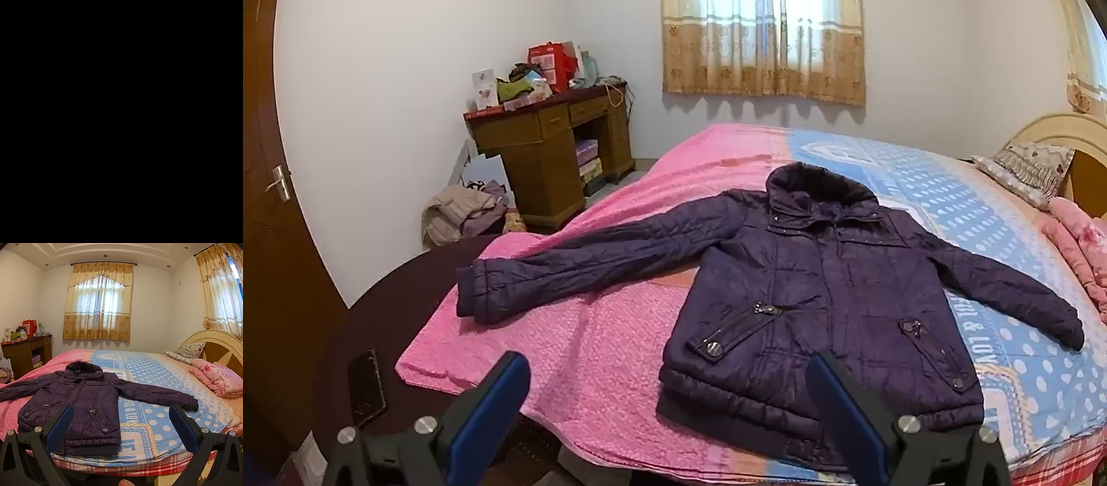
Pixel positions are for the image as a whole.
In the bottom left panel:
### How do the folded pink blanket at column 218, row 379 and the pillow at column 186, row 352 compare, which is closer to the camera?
folded pink blanket

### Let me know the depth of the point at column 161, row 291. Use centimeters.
212.9

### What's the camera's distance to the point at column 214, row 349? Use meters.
1.070

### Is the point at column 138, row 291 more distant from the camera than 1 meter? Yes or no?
Yes

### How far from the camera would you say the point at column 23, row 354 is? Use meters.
1.318

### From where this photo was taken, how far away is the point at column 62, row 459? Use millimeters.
201

